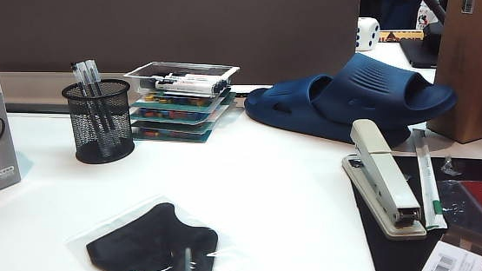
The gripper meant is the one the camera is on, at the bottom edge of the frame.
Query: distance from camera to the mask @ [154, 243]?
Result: 38.8 centimetres
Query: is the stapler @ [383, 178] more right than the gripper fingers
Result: yes
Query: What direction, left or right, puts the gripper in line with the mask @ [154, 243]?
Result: left
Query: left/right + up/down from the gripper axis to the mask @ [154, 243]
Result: 6.7 centimetres to the left / 23.4 centimetres down
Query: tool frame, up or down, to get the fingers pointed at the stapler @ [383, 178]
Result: down
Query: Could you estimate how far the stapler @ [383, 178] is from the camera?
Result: 40.1 centimetres
